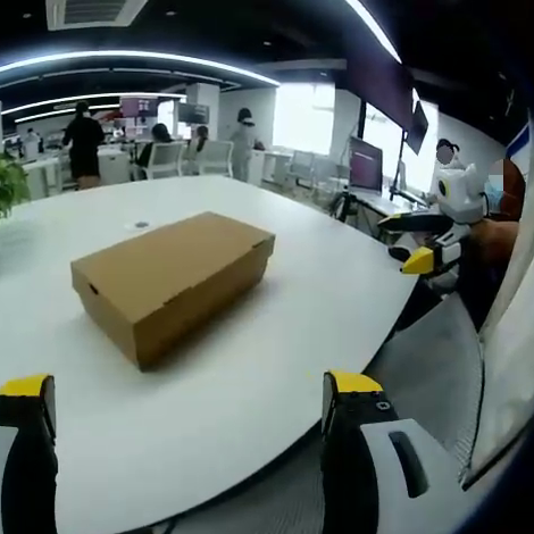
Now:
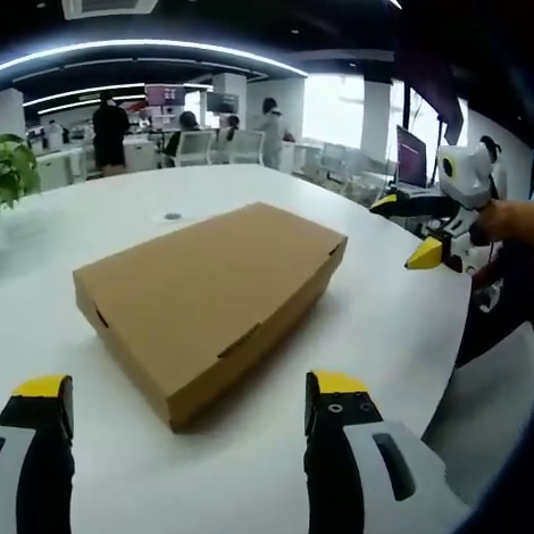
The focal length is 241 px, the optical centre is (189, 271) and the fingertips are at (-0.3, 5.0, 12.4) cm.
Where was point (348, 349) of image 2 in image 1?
[276, 320]
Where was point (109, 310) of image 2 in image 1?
[98, 281]
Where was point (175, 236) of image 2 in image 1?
[143, 237]
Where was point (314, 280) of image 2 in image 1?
[238, 264]
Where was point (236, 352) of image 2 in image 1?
[175, 304]
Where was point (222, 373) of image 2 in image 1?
[169, 320]
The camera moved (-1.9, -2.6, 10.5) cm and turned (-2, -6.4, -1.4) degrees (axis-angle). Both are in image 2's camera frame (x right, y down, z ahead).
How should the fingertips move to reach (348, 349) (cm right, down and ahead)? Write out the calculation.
In image 1: (276, 320)
Lens distortion: too large to triangulate
Estimated depth ≈ 23.3 cm
Right of the camera ≈ 19.2 cm
Down from the camera ≈ 9.4 cm
Offset = (right, down, depth) - fingertips = (19.2, 9.4, 23.3) - (-0.3, 5.0, 12.4) = (19.5, 4.4, 10.9) cm
Between the fingers? no
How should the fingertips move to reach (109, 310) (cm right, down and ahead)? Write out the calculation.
In image 1: (98, 281)
Lens distortion: small
Corrected for the turn = (98, 281) rotated by (2, 6.4, 1.4) degrees = (128, 271)
Shift in y = 271 - 310 = -39 px
Pixels from centre = 271 - 271 = 0 px
Depth = (focal length · move down - pixels from centre · move ahead) / shift = (241 · (-2.6) - 0 · 10.5) / (-39) = (-626.6 - 0) / (-39) = -626.6 / (-39) = 16.1 cm
Right of the camera ≈ -5.6 cm
Down from the camera ≈ 2.8 cm
Offset = (right, down, depth) - fingertips = (-5.6, 2.8, 16.1) - (-0.3, 5.0, 12.4) = (-5.3, -2.2, 3.7) cm
Between the fingers? no
